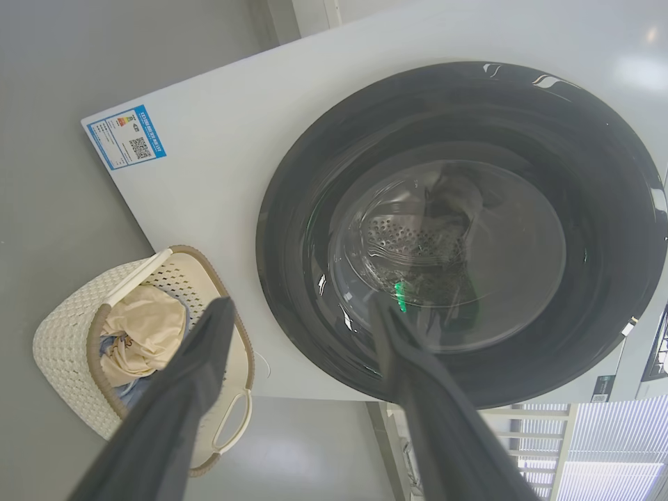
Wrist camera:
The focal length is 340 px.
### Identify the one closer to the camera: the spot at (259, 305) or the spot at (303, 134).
the spot at (303, 134)

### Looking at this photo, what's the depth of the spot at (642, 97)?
32.4 cm

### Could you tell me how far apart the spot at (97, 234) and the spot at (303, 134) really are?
32.8 cm

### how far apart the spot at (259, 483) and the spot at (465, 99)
88.6 cm

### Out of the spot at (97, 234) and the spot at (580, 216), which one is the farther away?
the spot at (97, 234)

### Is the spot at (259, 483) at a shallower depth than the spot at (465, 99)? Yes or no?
no

